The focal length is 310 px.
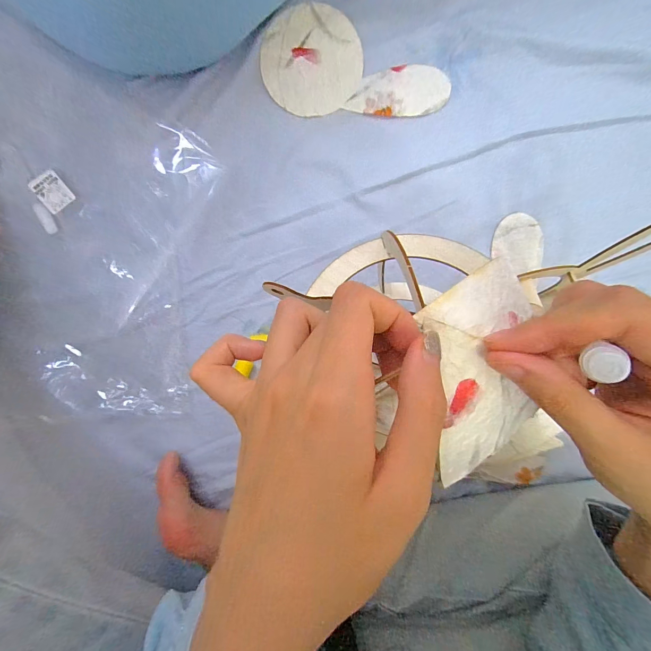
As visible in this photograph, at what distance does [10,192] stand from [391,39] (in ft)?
1.454

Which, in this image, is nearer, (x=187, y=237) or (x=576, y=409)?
(x=576, y=409)

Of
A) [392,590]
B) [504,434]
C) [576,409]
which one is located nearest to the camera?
[576,409]

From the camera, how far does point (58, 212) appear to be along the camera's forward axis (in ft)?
1.097

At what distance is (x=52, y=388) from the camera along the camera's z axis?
331 mm

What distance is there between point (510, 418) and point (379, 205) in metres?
0.254

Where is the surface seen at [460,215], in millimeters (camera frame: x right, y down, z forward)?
(145, -119, 338)

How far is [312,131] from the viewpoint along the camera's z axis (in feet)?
1.124

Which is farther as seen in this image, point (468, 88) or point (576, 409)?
point (468, 88)

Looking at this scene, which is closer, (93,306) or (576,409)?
(576,409)

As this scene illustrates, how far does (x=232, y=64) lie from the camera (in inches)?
13.31

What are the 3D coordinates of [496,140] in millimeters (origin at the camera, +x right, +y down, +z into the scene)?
(179, -194, 329)

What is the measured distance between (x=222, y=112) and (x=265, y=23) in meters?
0.104

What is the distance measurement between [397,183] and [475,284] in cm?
23.0

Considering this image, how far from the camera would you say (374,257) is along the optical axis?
8.30 inches

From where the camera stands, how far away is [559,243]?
0.336 meters

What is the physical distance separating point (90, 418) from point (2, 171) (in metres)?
0.283

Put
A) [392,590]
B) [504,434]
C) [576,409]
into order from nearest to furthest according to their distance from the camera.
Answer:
[576,409], [504,434], [392,590]

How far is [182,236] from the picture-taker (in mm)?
348

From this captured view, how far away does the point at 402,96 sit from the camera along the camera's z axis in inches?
13.21

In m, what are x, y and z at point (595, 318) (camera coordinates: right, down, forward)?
(0.101, -0.003, 0.117)

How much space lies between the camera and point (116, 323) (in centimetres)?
34.7

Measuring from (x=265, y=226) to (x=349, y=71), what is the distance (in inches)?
7.41
